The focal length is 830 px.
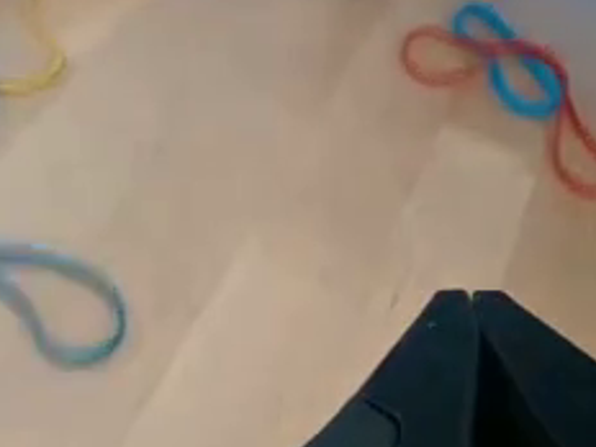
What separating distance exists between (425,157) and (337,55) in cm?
6.6

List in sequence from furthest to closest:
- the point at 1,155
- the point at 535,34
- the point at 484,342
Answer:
the point at 535,34, the point at 1,155, the point at 484,342

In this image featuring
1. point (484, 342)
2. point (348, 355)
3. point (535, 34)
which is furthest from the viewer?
point (535, 34)

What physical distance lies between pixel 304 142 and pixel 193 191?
0.05 meters

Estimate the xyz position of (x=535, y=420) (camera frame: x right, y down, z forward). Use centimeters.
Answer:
(2.1, 1.7, 7.2)

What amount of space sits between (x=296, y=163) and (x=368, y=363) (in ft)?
0.29

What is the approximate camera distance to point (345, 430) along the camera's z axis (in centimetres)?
6.9

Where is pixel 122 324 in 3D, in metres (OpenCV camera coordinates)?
(-0.056, 0.033, 0.277)

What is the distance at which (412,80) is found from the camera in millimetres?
376

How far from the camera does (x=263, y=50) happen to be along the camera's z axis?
368mm

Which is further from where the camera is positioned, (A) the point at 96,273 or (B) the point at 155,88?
(B) the point at 155,88

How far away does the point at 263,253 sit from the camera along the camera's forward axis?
0.30 metres

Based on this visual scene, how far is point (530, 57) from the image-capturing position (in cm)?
40.1

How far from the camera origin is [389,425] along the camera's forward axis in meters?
0.07

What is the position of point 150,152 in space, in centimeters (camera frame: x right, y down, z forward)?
(-5.6, -2.7, 32.2)

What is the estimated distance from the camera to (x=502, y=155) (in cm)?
35.9

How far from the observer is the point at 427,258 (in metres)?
0.32

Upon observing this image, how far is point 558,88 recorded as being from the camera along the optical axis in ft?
1.29

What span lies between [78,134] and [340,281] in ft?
0.37

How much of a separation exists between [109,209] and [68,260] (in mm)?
26

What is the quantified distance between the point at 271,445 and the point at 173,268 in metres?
0.07

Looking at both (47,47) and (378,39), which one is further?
(378,39)
